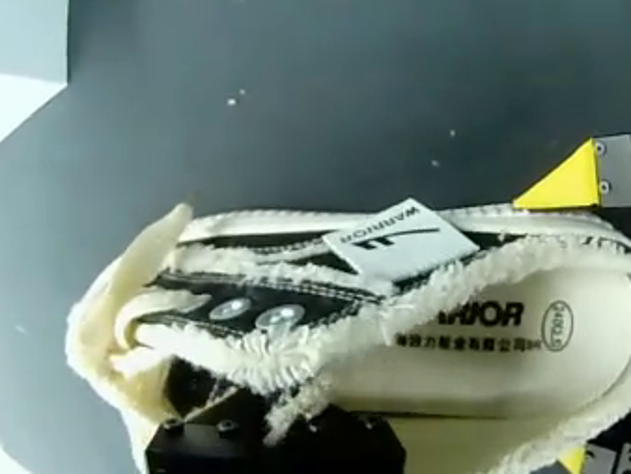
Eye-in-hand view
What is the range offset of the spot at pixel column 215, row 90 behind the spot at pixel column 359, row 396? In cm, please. Depth difference is 5.1 cm.
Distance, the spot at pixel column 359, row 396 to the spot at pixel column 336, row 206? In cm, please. Roughly 7.8 cm in a straight line.
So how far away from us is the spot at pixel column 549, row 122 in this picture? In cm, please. Its depth is about 13.5 cm.
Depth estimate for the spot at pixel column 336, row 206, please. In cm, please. Approximately 16.6 cm.
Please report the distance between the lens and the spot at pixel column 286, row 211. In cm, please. 17.0 cm, roughly.
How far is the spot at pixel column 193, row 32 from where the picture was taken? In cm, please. Close to 18.2 cm.
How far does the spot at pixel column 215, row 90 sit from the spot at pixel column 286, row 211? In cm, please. 7.2 cm or so.
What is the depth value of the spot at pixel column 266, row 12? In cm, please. It's about 16.8 cm away.
